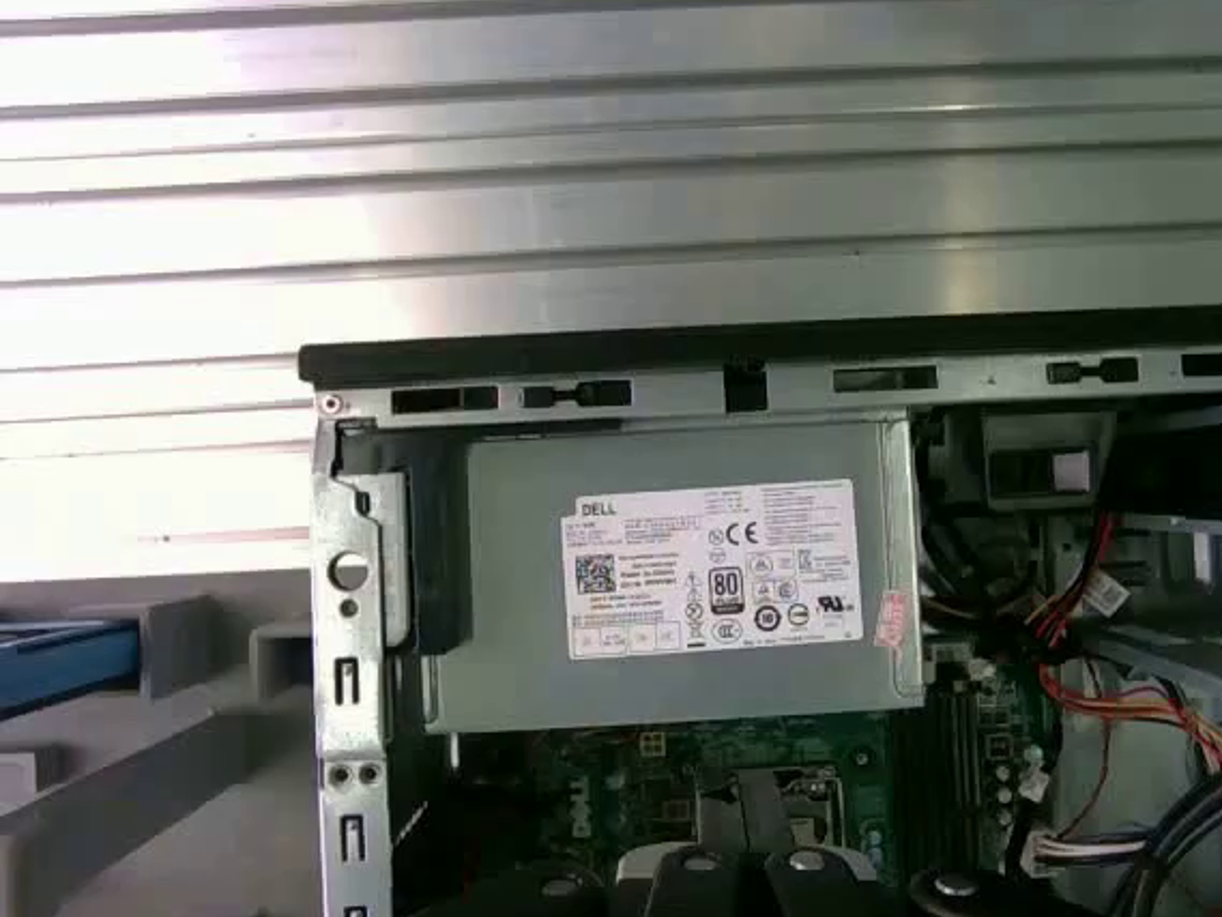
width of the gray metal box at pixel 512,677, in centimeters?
roughly 7.6 cm
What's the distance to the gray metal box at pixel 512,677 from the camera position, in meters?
roughly 0.221 m
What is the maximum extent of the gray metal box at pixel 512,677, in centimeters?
roughly 11.7 cm
